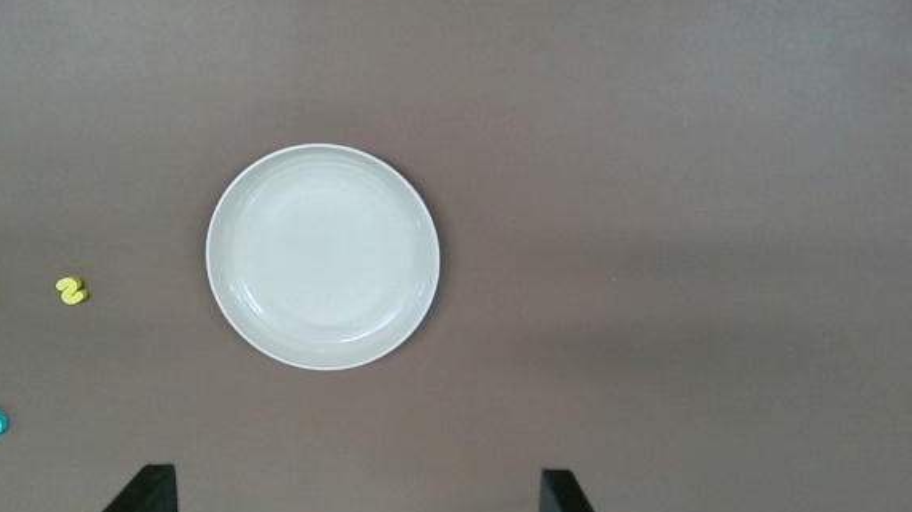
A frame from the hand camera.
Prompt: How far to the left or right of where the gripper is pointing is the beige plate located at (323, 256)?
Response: 0.057 m to the left

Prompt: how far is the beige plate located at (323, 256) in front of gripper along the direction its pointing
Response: 0.385 m

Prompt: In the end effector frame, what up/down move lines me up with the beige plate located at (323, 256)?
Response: 0.017 m up

